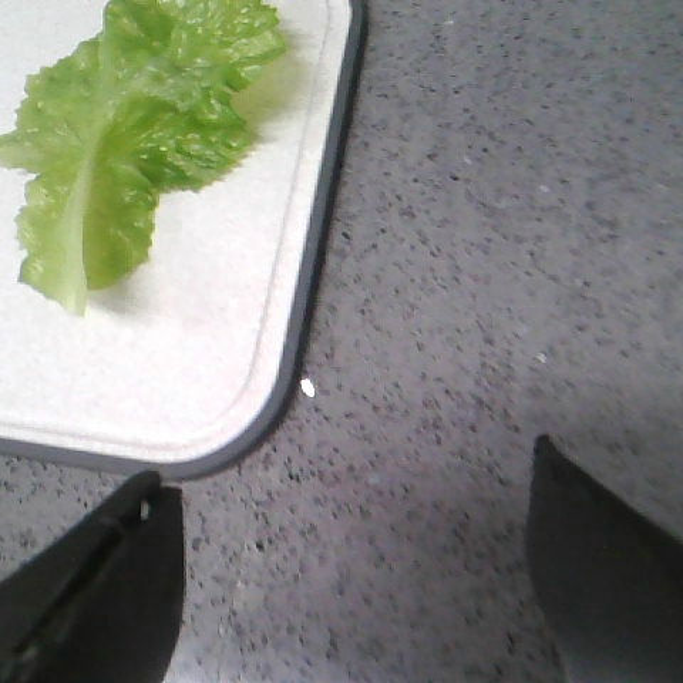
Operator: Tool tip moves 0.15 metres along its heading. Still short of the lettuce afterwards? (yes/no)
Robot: yes
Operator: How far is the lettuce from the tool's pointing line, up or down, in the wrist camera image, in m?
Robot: Offset is 0.048 metres up.
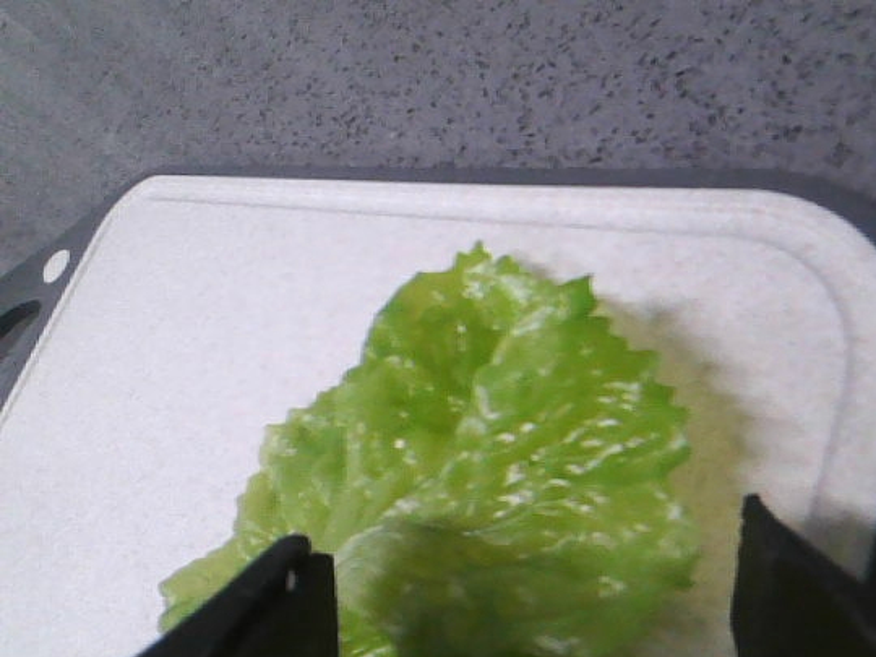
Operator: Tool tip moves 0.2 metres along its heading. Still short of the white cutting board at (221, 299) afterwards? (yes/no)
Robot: no
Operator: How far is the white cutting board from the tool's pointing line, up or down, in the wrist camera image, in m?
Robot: Offset is 0.004 metres up.
